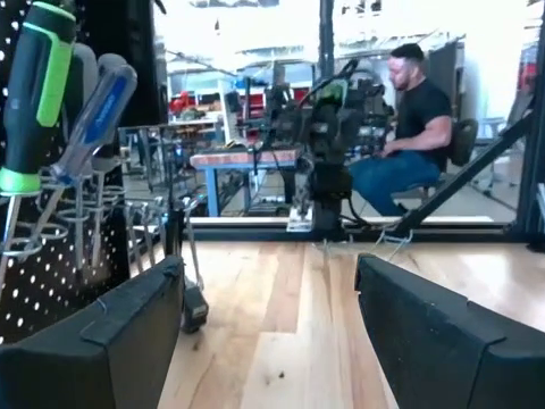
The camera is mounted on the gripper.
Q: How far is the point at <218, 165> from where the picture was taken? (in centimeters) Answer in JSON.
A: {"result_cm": 202.3}
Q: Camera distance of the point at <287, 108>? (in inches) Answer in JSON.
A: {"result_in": 23.3}
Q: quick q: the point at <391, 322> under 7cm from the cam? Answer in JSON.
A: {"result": false}
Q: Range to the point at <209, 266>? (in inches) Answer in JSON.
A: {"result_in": 25.5}
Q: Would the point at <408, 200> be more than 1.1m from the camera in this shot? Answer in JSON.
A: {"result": true}
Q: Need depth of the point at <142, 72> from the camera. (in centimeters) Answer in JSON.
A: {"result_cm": 39.1}
